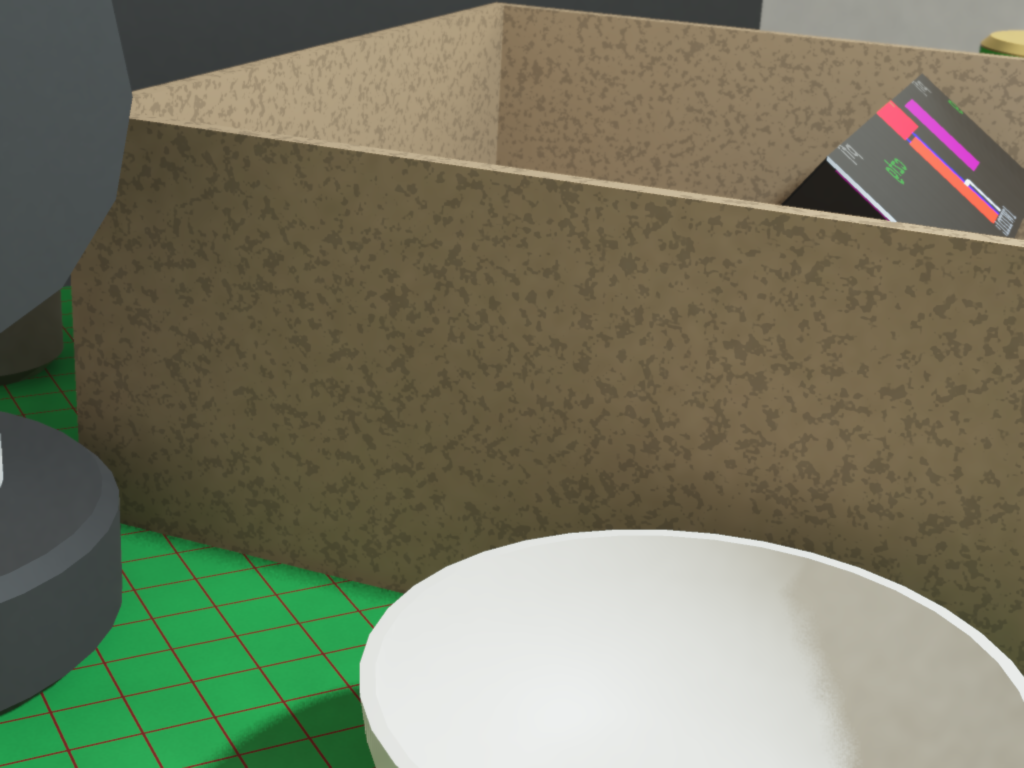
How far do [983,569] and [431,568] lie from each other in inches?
5.65

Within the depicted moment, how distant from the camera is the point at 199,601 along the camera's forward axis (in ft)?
1.38

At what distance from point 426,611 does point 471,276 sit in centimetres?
9.4

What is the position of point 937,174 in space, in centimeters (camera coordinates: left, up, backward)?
(-13.6, 6.7, -50.8)

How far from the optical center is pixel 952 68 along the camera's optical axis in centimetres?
61.8

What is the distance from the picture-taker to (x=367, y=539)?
1.414 ft

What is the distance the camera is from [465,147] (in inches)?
26.34

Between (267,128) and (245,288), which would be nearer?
(245,288)

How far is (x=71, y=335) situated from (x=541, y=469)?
0.28 m

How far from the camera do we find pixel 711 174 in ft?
2.19

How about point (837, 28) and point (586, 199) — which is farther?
point (837, 28)

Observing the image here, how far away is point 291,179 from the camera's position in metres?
0.41

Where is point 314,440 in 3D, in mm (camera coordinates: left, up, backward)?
(53, -15, -428)

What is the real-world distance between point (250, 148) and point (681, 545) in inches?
5.90

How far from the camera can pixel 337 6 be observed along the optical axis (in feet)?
3.02

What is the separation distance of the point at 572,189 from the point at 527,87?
32.2 centimetres

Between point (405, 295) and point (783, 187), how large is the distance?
297mm

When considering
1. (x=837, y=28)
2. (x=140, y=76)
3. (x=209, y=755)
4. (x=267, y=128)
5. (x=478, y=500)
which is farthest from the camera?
(x=837, y=28)

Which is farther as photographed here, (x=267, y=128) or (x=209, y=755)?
(x=267, y=128)

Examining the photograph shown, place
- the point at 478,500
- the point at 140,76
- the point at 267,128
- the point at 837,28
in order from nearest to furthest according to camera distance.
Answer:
the point at 478,500 → the point at 267,128 → the point at 140,76 → the point at 837,28

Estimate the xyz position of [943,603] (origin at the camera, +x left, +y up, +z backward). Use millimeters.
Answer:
(-102, -52, -373)

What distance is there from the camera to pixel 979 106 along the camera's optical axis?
0.62 m

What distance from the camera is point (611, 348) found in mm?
386
